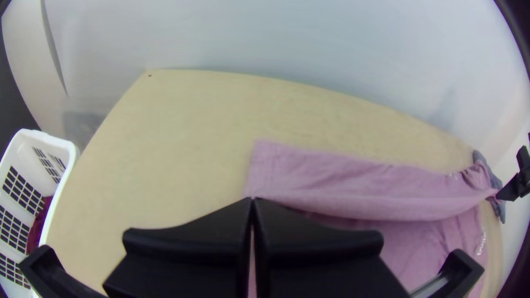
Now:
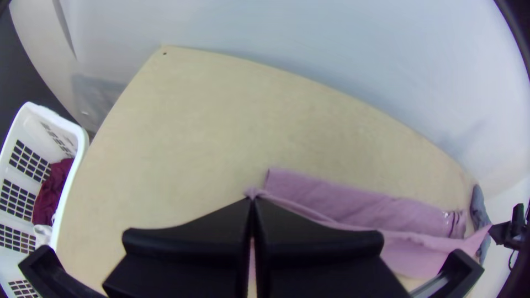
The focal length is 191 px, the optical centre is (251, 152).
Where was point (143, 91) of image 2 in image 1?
[132, 107]
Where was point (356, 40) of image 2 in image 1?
[320, 34]
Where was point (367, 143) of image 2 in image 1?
[353, 124]
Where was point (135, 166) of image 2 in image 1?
[126, 170]
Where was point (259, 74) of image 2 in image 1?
[238, 81]
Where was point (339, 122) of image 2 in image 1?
[321, 110]
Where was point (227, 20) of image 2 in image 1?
[203, 38]
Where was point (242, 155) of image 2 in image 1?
[231, 147]
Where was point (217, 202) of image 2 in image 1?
[211, 193]
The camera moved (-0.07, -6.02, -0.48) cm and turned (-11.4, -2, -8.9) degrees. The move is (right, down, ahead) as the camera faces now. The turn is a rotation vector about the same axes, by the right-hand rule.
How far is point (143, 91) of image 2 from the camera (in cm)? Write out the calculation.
In image 1: (132, 107)
Lens distortion: too large to triangulate
Depth by eye ~ 25.8 cm
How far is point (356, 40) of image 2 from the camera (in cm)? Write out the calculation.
In image 1: (320, 34)
Lens distortion: too large to triangulate
Depth by eye ~ 23.9 cm
